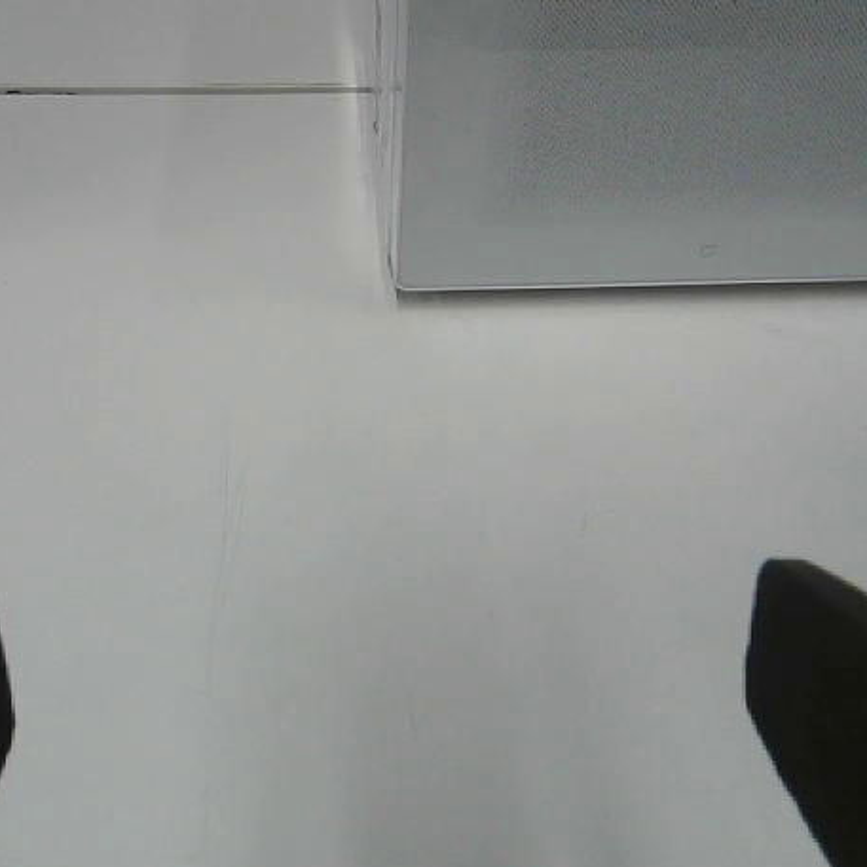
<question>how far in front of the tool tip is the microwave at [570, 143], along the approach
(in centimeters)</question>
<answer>39.0</answer>
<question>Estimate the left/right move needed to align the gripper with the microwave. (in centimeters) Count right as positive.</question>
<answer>10.0</answer>
